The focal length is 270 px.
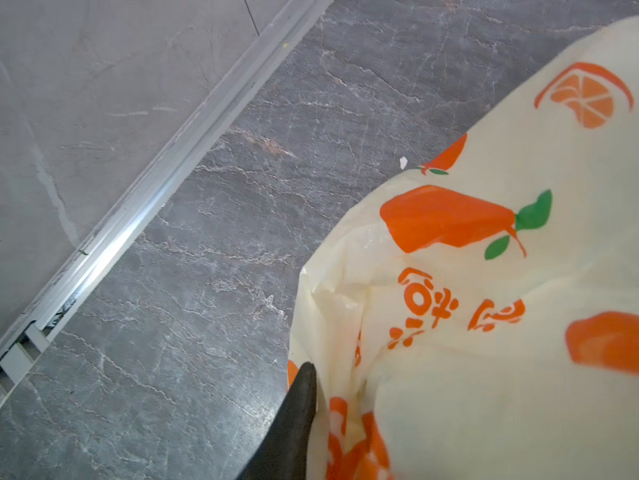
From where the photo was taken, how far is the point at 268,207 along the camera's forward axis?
9.02 inches

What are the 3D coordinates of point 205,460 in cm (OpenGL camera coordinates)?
(-7.9, -14.3, -20.0)

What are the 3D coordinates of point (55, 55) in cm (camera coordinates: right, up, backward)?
(-19.0, 12.5, -20.6)

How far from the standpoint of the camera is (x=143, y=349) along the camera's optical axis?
0.223 metres

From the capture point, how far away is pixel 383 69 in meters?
0.237

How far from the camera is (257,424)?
198 mm

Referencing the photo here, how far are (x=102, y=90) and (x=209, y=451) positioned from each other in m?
0.282

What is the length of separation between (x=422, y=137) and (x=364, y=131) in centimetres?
5.0

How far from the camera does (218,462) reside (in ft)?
0.649

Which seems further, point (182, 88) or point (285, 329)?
point (182, 88)

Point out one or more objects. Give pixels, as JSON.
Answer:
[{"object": "plastic bag", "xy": [580, 257]}]

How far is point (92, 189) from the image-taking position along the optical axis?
0.280m

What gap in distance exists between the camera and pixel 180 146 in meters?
0.297

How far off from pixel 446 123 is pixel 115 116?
0.978 feet

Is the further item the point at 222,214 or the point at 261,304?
the point at 222,214

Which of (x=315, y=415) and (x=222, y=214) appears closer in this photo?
(x=315, y=415)

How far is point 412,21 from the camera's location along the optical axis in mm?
242

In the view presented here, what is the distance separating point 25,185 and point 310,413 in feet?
0.995
